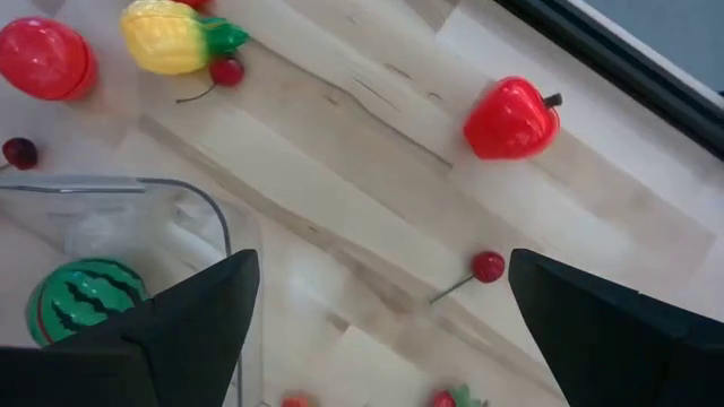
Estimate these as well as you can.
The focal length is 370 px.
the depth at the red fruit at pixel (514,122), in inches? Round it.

Around 10 in

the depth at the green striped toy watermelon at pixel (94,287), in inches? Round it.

Around 9 in

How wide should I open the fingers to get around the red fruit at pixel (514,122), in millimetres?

Around 55 mm

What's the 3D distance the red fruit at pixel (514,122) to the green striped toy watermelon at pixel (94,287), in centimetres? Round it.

Around 29 cm

